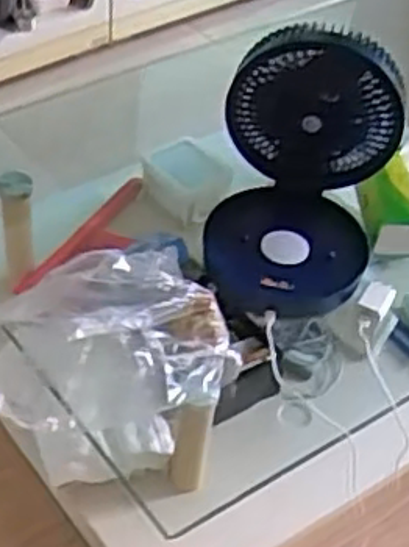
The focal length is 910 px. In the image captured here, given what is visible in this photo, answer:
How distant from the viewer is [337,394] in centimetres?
121.2

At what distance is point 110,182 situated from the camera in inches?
60.27

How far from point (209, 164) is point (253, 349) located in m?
0.389

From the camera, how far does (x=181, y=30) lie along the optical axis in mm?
2543

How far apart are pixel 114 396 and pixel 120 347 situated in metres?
0.050

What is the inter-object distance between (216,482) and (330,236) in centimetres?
34.4

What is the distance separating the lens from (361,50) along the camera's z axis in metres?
0.978

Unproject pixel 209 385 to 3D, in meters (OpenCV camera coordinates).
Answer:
(0.006, 0.116, 0.942)

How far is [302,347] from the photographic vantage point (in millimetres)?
1231

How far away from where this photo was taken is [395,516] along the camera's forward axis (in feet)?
4.530

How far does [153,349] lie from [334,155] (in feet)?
1.036

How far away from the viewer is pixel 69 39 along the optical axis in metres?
2.266

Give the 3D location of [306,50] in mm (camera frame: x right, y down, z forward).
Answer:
(105, -228, 996)

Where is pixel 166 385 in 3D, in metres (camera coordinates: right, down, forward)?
(-0.039, 0.113, 0.919)

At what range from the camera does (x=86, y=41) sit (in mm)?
2329

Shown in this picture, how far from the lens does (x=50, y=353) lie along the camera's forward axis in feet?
2.978
